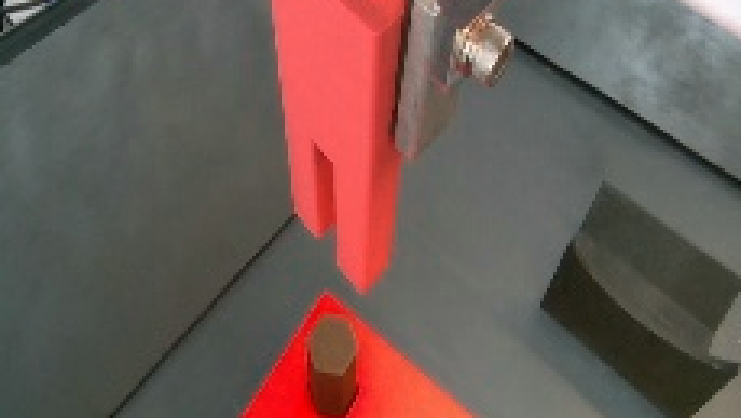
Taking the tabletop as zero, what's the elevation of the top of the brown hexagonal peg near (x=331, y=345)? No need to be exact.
10 centimeters.
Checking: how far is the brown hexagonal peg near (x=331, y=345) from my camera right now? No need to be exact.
32 centimeters.
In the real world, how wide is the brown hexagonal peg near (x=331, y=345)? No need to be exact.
3 centimeters.
